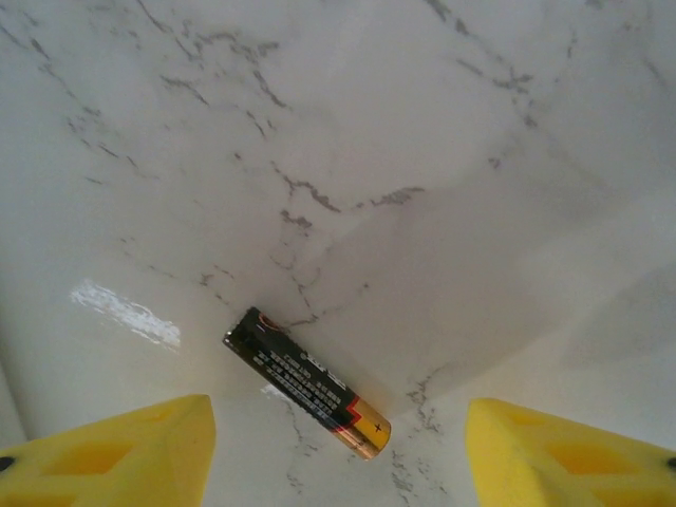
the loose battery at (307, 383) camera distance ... 8.8 cm.
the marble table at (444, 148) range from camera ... 8.2 cm.
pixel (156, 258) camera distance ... 9.2 cm.
